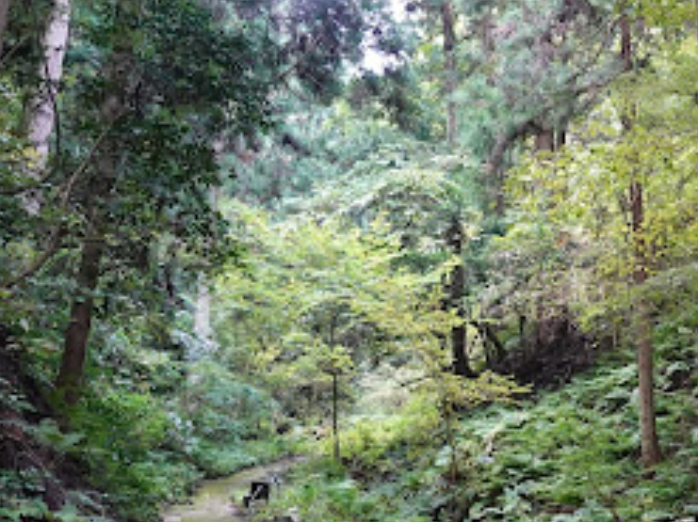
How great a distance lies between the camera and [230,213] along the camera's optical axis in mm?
22706

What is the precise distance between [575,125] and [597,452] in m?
4.92

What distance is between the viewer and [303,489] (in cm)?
1679

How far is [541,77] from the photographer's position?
1410 cm

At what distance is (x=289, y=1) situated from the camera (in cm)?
1309

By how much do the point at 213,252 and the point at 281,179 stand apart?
50.2 feet

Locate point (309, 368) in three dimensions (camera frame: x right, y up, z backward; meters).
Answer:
(-0.70, -2.14, -18.60)

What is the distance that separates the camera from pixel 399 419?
18.0 metres

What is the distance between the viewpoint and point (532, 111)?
14.4m

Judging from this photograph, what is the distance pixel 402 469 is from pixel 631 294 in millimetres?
8137

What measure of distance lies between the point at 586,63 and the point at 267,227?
9.16 m

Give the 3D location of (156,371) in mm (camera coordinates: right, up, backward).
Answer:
(-3557, -2133, -18614)

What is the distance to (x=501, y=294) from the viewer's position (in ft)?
51.9

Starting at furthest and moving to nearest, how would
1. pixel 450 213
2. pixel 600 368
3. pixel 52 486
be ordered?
1. pixel 450 213
2. pixel 600 368
3. pixel 52 486

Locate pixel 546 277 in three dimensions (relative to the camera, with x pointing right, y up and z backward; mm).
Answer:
(3071, -259, -13754)

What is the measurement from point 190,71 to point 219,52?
43cm

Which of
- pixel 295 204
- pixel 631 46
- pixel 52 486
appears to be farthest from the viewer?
pixel 295 204

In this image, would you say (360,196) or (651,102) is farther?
(360,196)

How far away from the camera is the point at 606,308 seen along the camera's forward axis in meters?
10.2

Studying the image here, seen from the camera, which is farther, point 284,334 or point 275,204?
point 275,204

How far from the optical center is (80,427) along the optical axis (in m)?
10.0

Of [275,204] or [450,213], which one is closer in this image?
[450,213]

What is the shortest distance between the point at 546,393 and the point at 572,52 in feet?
19.1
